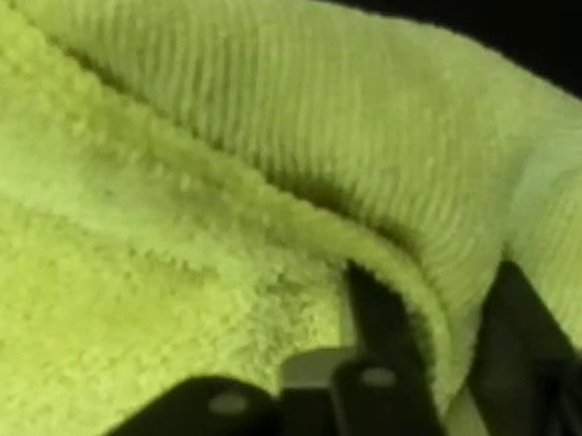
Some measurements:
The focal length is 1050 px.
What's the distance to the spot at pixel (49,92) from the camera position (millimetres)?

146 millimetres.

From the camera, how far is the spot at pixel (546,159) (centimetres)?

15.9 centimetres.

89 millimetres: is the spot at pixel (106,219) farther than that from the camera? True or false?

True.

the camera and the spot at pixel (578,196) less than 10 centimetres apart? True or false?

False.

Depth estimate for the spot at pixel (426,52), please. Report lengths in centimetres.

15.1 centimetres.

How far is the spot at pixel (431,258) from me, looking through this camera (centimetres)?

15.0 centimetres.

